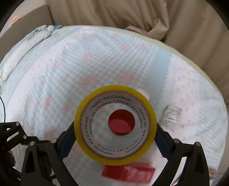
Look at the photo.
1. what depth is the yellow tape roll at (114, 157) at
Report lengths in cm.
7.8 cm.
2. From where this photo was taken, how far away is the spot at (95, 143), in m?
0.091 m.
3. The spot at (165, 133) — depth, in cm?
7.7 cm.
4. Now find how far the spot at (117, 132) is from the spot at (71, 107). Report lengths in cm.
13.5 cm.
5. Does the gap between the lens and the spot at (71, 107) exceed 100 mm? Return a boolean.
True
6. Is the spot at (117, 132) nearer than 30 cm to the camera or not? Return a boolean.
True
